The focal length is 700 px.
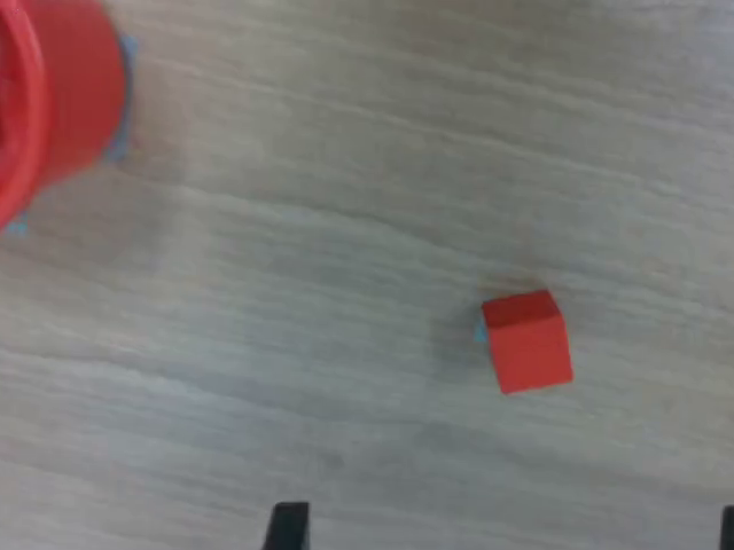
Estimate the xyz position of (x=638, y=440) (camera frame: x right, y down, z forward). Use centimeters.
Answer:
(10.7, 6.4, 27.8)

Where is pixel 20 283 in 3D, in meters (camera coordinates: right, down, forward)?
(-0.132, 0.002, 0.271)

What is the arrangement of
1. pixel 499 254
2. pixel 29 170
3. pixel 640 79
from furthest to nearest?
pixel 499 254
pixel 640 79
pixel 29 170

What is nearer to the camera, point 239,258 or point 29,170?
point 29,170

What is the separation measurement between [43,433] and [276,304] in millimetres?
115

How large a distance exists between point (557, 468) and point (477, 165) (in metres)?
0.13

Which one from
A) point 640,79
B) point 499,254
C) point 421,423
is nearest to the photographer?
point 640,79

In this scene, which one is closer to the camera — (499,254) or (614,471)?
(499,254)

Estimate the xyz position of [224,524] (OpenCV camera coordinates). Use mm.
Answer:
(-60, 106, 302)

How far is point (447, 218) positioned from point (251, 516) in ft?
0.50

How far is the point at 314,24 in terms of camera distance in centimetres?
23.6

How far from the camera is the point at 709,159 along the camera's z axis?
0.24 m

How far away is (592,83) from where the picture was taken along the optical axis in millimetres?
237

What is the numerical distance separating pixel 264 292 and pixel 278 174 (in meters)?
0.05

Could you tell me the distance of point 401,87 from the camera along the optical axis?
240 millimetres

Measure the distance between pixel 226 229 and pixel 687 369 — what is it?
181mm

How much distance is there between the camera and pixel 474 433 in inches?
11.06

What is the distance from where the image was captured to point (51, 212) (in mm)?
261

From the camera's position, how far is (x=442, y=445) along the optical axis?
283 mm

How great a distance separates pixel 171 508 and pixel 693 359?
8.61 inches

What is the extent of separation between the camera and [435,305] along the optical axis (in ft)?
0.87

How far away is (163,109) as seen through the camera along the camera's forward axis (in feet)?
0.81

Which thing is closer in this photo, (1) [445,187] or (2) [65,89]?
(2) [65,89]
